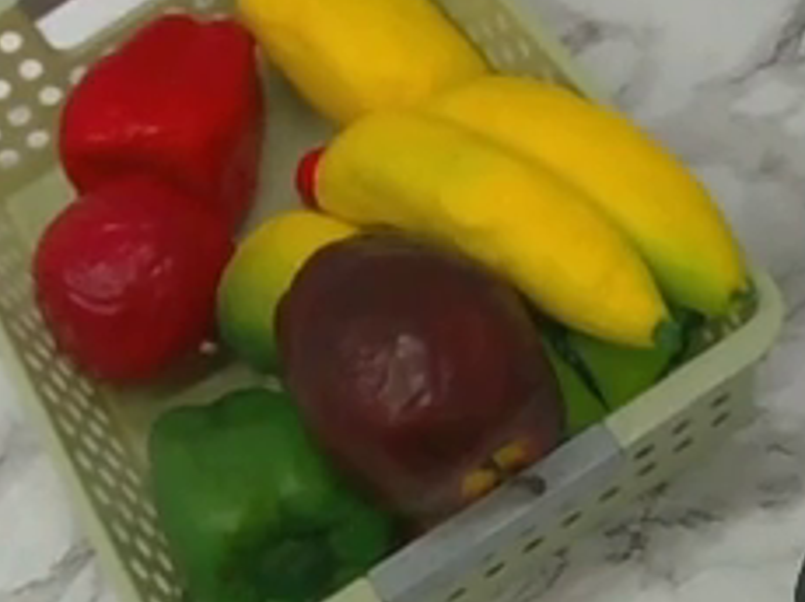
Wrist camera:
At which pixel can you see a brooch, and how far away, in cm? No brooch visible
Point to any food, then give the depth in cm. (379, 285), 37 centimetres
